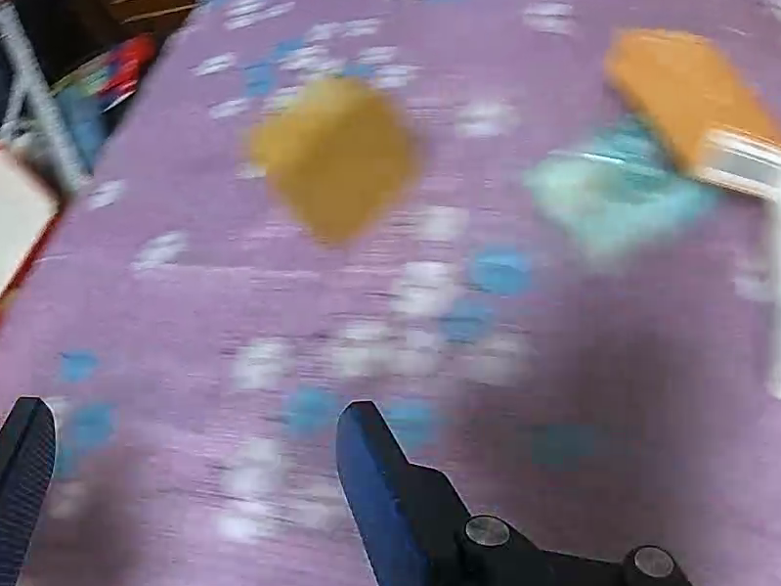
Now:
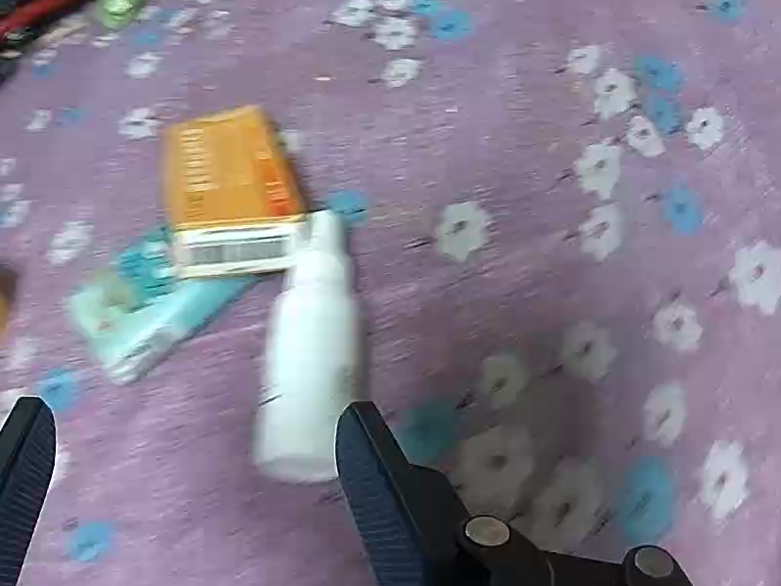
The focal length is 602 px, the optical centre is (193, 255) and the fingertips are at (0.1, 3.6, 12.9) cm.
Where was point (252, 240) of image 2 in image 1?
[763, 161]
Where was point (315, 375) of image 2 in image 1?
out of view
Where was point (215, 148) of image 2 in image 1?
[695, 62]
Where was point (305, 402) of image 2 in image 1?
out of view
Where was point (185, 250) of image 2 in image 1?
[716, 152]
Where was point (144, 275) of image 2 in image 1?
[632, 167]
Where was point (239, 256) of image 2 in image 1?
[749, 173]
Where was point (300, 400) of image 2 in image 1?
out of view
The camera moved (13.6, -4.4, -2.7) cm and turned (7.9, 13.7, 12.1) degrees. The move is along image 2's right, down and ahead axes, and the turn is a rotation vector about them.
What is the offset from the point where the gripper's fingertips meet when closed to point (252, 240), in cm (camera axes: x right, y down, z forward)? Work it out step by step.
Match in image 1: (763, 161)
Lens distortion: too large to triangulate
Depth ≈ 21.5 cm
Right of the camera = (x − centre x) × depth / focal length = (252 − 193) × 21.5 / 602 = 2.1 cm
Down from the camera = (y − centre y) × depth / focal length = (240 − 255) × 21.5 / 602 = -0.5 cm
Offset = (right, down, depth) − fingertips = (2.1, -0.5, 21.5) − (0.1, 3.6, 12.9) = (2.0, -4.1, 8.6) cm
If I closed now, would that point be between the fingertips? no
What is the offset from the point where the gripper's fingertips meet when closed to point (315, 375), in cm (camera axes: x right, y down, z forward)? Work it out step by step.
Match in image 1: out of view, so can't triangulate
Depth ≈ 17.8 cm
Right of the camera ≈ 3.7 cm
Down from the camera ≈ 3.7 cm
Offset = (right, down, depth) − fingertips = (3.7, 3.7, 17.8) − (0.1, 3.6, 12.9) = (3.6, 0.1, 4.9) cm
If I closed now, would that point be between the fingertips? no
